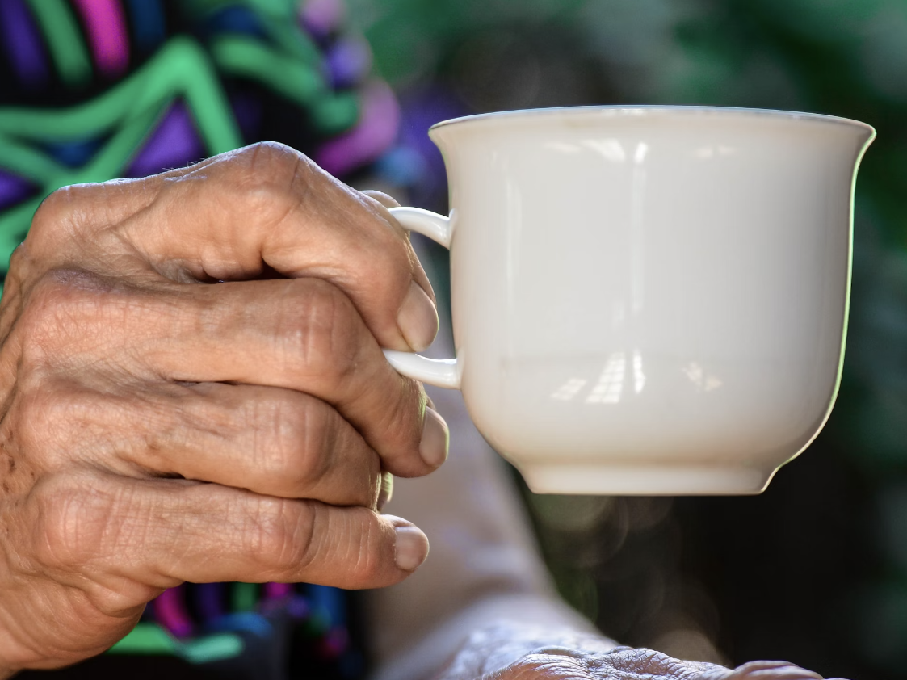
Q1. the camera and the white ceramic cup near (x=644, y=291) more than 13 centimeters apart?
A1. Yes.

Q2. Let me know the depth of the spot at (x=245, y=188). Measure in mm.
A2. 343 millimeters.

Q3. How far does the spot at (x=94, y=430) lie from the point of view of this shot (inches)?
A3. 13.7 inches.

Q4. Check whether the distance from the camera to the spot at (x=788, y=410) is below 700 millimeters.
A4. Yes.

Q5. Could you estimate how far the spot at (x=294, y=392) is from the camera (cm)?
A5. 35.0 centimeters.

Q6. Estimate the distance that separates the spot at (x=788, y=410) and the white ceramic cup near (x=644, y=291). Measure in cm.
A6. 4.1 centimeters.

